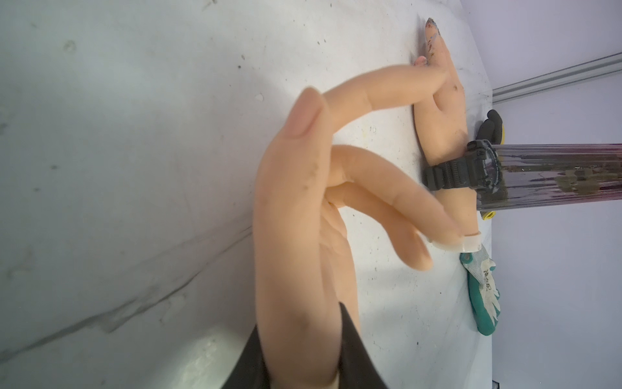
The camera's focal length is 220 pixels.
From the jaws, how far left or right is the black watch? No need to be exact. right by 0.17 meters
How far must the jaws travel forward to reach the level of the black watch? No need to be exact. 0.14 meters
